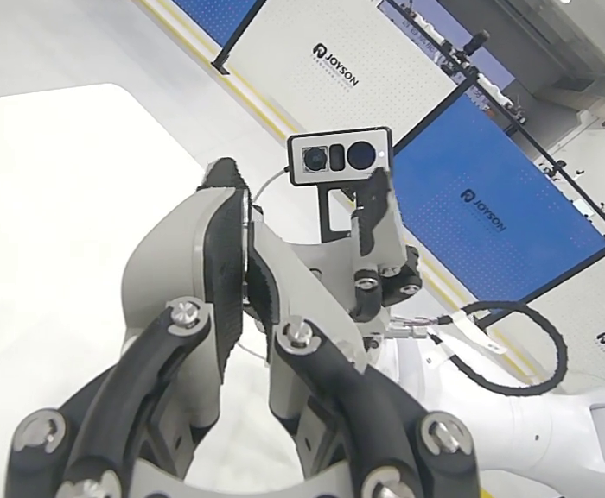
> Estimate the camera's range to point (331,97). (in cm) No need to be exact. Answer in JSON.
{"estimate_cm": 308}
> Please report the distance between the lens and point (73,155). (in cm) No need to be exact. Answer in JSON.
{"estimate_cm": 45}
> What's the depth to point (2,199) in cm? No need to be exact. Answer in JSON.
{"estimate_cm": 35}
